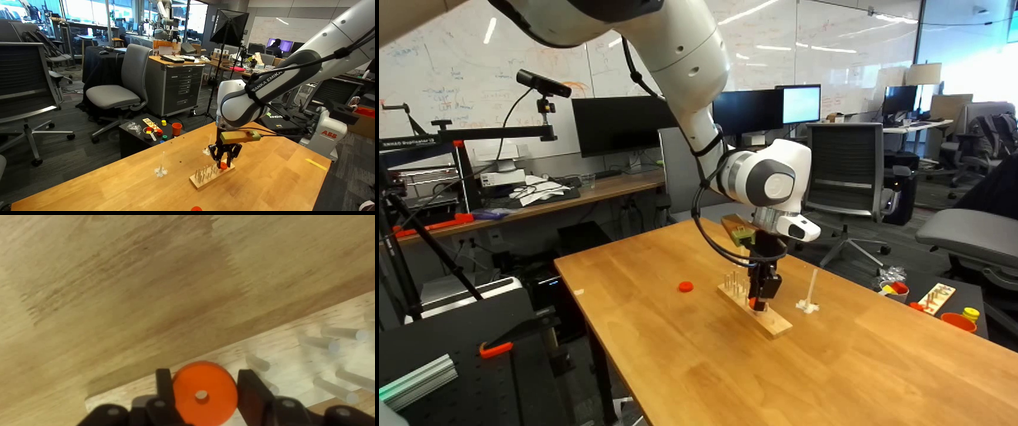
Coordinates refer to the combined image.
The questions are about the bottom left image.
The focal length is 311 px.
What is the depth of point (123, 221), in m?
0.197
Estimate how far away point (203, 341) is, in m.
0.204
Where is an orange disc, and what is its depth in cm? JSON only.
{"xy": [206, 414], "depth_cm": 16.8}
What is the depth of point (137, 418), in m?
0.125
